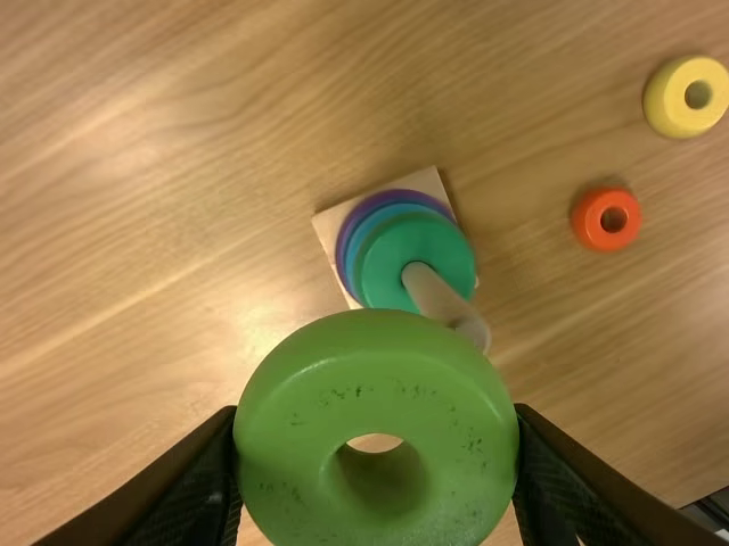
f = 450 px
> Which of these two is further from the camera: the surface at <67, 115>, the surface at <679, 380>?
surface at <679, 380>
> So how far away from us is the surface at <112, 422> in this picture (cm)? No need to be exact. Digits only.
32
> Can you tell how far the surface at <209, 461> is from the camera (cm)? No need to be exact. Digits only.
7
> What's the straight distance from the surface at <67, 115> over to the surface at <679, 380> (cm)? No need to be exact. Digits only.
46
